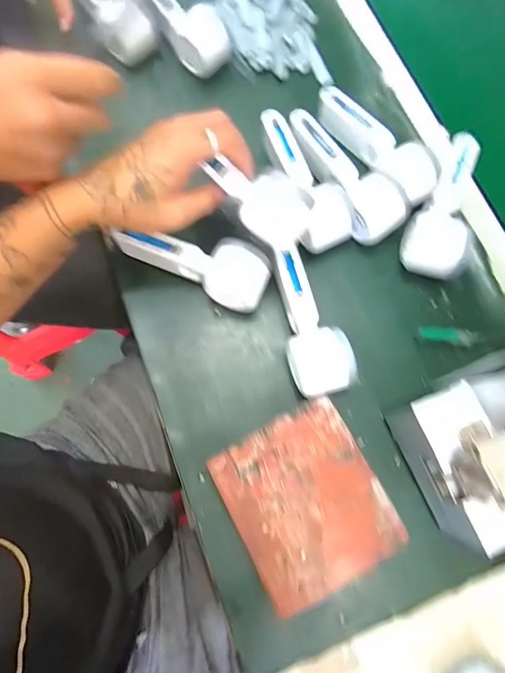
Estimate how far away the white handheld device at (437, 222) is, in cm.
43.4
